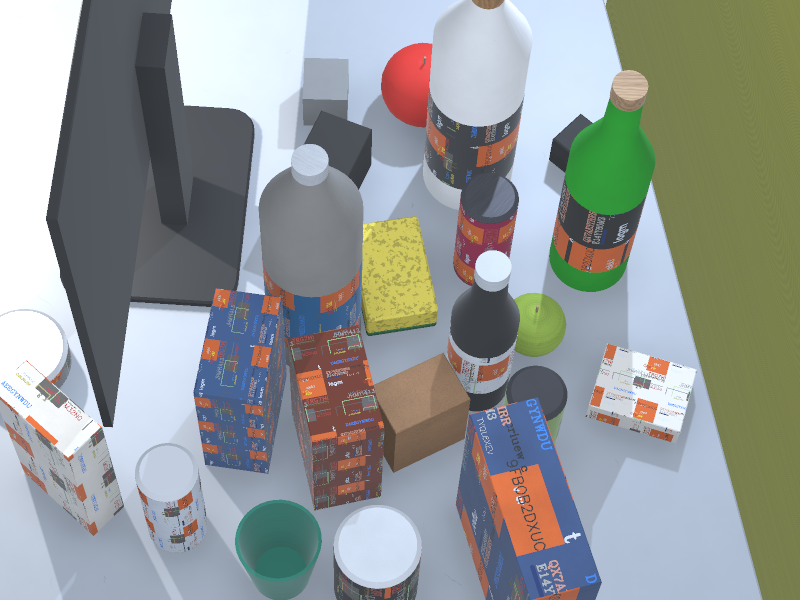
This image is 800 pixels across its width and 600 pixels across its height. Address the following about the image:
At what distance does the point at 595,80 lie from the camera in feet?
6.390

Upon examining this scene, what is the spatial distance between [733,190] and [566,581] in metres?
0.917

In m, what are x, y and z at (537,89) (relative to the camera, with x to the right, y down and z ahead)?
(0.140, -0.214, 1.941)

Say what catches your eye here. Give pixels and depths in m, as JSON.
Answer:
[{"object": "box", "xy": [241, 380], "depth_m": 1.607}, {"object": "block", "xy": [325, 88], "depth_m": 1.876}]

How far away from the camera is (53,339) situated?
5.771ft

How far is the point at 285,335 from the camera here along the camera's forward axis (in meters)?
1.736

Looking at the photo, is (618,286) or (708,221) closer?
(618,286)

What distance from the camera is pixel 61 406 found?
5.149ft

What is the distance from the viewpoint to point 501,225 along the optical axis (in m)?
1.727

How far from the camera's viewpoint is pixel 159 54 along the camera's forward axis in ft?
5.288

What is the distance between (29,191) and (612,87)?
0.613 meters

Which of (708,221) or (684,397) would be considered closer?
(684,397)

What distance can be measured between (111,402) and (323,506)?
23.1 cm

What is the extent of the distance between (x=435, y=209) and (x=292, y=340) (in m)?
0.301

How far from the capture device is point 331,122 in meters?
1.836

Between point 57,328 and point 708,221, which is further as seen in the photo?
point 708,221

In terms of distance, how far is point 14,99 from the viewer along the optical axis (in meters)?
1.917

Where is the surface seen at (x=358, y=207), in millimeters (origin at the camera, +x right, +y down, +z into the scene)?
(-35, -77, 1596)
